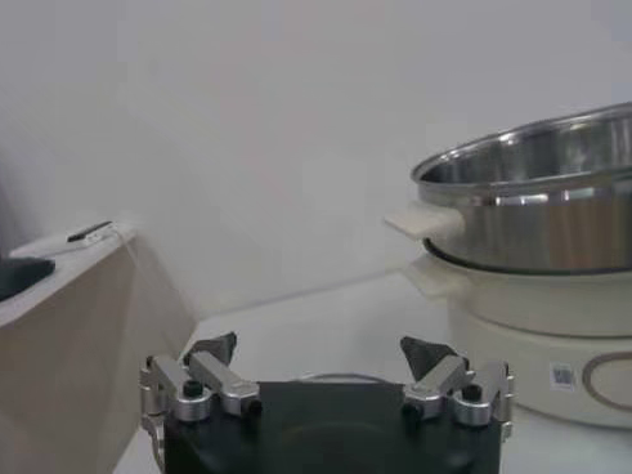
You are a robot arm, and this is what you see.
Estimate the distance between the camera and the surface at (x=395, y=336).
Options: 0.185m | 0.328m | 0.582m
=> 0.582m
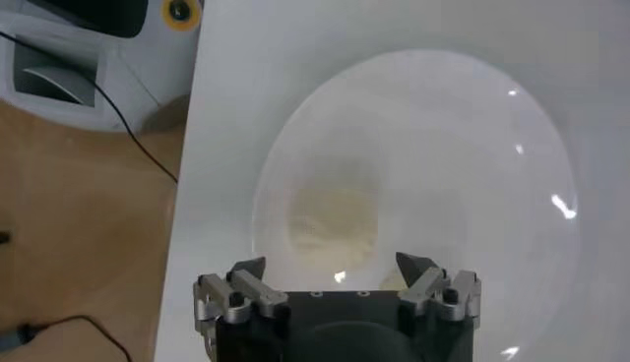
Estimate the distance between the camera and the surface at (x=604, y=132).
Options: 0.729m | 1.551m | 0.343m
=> 0.343m
